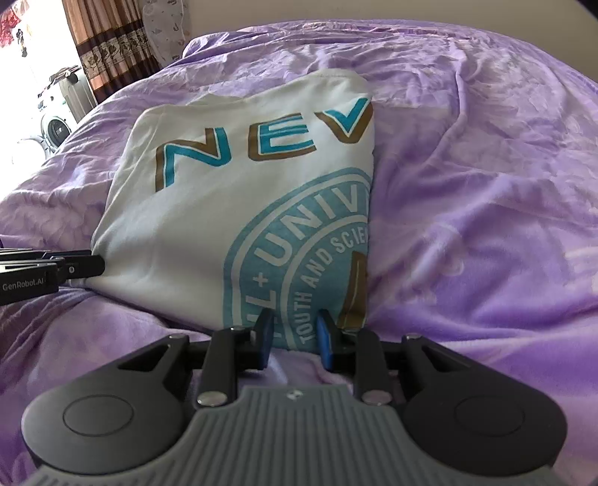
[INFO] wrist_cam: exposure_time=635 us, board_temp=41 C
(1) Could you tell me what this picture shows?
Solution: A gripper reaches toward a folded white garment with blue and brown printing that lies on a rumpled purple bedspread, with another gripper at the left side.
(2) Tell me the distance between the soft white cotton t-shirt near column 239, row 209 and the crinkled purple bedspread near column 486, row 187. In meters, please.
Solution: 0.175
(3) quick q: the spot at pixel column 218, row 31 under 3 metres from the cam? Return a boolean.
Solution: True
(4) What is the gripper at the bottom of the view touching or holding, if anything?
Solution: Apparently the edge of the printed white fabric.
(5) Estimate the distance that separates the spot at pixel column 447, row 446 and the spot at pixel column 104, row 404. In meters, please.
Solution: 0.074
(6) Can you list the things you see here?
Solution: A folded white cloth with printed lettering, a purple bedspread, gripper parts, a patterned curtain, and what looks like a washing machine in the background.
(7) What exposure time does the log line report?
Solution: 635 us
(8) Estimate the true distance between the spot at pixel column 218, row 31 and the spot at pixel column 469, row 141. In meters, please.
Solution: 2.006
